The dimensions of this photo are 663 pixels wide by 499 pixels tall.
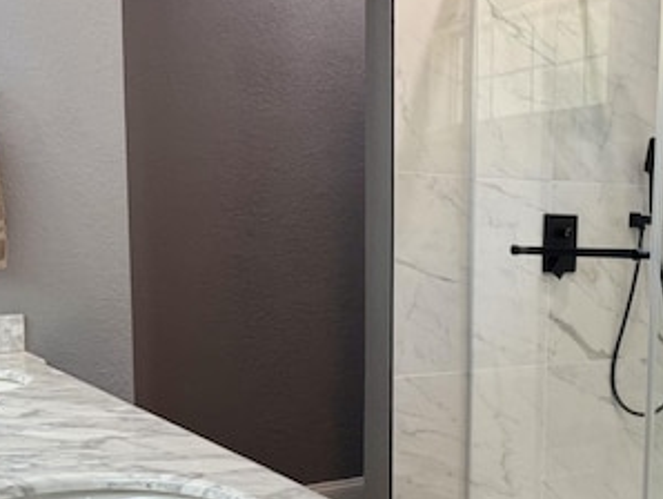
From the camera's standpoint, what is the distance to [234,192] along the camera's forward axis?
3.59 meters

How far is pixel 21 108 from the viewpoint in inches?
88.5

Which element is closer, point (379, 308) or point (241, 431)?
point (379, 308)

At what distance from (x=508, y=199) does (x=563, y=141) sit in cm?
25

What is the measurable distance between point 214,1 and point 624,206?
1523 millimetres

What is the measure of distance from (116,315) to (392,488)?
1.03m

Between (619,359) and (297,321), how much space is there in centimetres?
123

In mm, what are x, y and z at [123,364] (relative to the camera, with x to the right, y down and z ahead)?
(-466, 264, 2350)

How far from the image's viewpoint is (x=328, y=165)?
147 inches

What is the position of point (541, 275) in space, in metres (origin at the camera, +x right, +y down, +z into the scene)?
(0.64, 0.08, 3.05)

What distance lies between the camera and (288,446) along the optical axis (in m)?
3.70

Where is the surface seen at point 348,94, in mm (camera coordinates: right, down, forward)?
(69, -556, 3764)

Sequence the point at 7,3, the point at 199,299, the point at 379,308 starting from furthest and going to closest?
the point at 199,299 > the point at 379,308 > the point at 7,3

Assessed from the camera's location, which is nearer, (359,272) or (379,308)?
(379,308)

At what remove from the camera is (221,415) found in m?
3.60

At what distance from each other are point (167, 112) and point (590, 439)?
5.73 feet

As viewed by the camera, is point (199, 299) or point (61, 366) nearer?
point (61, 366)

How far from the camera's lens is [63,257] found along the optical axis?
7.52 feet

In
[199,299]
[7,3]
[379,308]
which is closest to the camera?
[7,3]

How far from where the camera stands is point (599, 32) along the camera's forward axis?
9.95 ft

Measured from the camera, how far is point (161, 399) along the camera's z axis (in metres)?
3.53

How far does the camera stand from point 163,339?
11.5 feet

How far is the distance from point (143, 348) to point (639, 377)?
1.65 metres
